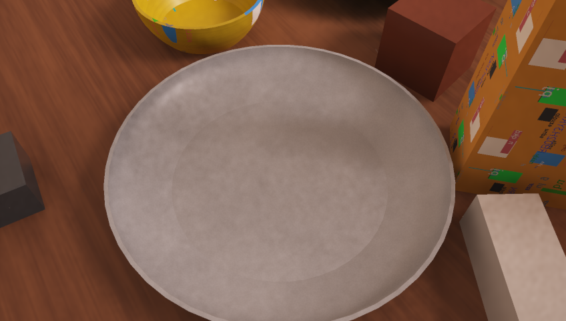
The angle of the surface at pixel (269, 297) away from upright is 64°.
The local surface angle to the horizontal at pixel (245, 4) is 56°.
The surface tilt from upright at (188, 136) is 68°.
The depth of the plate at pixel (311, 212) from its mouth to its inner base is 2.2 centimetres.
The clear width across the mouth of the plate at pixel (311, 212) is 18.6 centimetres.
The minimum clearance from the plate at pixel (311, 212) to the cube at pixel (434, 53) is 2.5 centimetres.
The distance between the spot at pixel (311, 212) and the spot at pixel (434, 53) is 13.0 centimetres.
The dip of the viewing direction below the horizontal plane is 53°.
